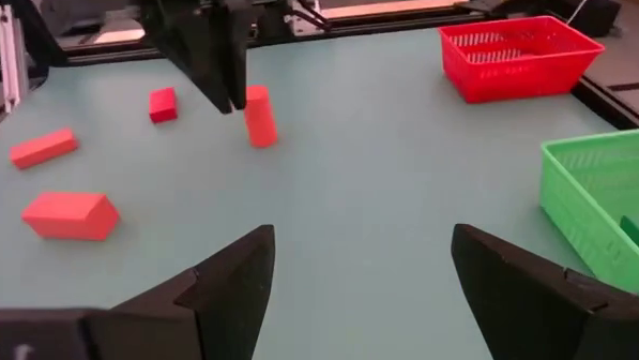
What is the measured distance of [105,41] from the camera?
0.595 metres

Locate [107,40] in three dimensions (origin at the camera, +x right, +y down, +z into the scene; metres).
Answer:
(-0.363, -0.240, 0.602)

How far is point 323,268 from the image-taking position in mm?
256

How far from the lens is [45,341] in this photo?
0.036 metres

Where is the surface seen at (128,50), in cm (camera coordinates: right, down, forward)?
(-30.5, -20.7, 56.2)

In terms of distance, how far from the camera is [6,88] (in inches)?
18.83

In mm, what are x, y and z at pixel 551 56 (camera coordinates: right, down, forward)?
(242, -129, 351)

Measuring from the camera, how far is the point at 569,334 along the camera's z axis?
2.35 inches

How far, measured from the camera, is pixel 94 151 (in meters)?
0.388

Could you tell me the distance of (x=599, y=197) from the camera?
275 millimetres

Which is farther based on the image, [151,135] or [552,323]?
[151,135]

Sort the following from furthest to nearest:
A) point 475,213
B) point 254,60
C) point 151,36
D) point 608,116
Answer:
point 254,60, point 608,116, point 475,213, point 151,36

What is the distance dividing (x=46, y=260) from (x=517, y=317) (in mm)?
338

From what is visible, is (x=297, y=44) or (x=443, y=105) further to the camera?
(x=297, y=44)

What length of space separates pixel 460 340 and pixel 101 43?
680mm

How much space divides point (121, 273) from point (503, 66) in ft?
1.327

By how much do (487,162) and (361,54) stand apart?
0.269 m

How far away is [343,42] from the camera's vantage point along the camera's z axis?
0.545 m

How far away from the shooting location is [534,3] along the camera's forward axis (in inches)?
21.19

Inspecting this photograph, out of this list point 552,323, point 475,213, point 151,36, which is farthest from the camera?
point 475,213

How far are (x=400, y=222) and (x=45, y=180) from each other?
13.99 inches

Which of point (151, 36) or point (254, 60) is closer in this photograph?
point (151, 36)

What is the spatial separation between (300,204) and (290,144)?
87 mm
